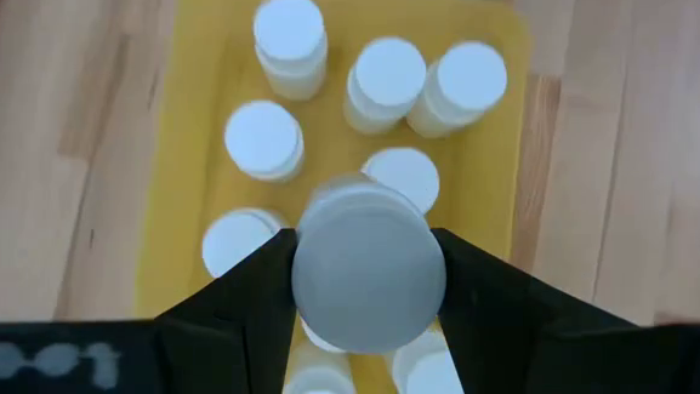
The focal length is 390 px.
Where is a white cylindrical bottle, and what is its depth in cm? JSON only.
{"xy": [465, 89], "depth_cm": 19.5}
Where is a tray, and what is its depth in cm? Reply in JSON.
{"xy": [200, 187], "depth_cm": 26.0}
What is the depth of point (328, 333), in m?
0.088
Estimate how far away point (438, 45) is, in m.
0.238
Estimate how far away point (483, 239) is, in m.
0.215
